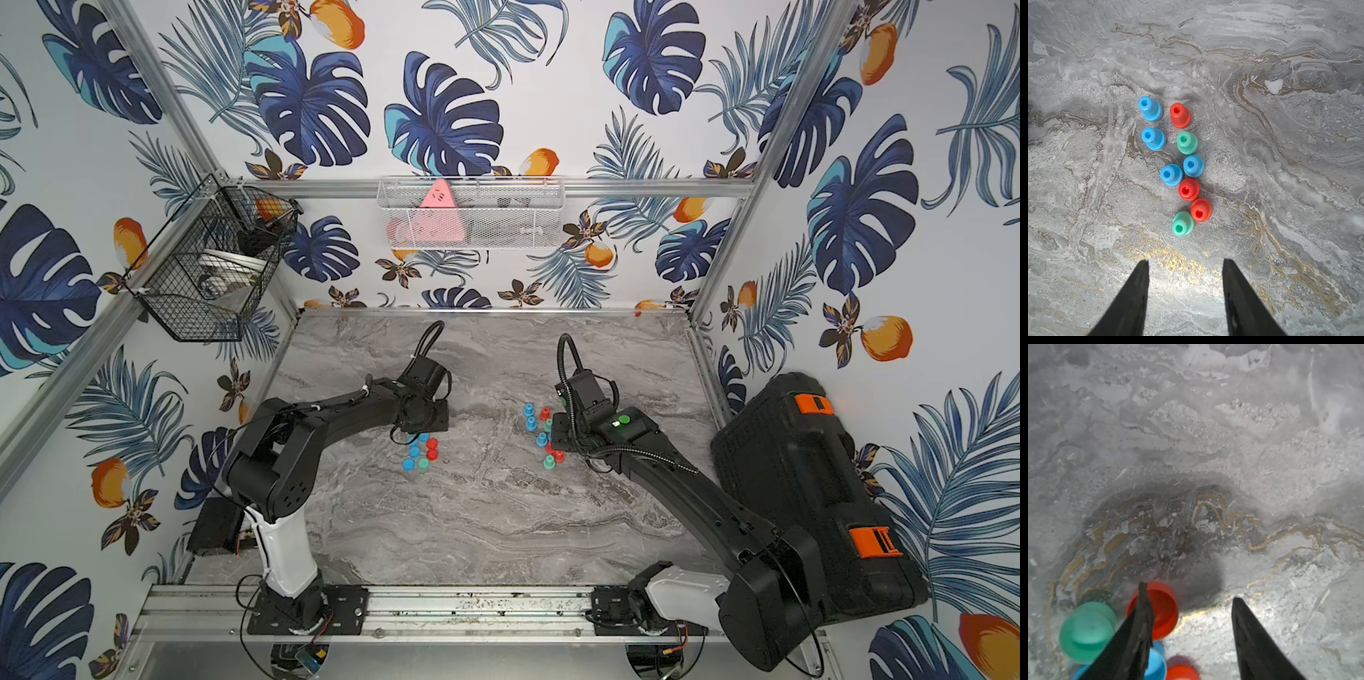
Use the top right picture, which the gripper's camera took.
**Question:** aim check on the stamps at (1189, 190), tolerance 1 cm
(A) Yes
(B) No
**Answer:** B

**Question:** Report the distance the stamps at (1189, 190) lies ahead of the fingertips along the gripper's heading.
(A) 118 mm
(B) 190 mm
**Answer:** A

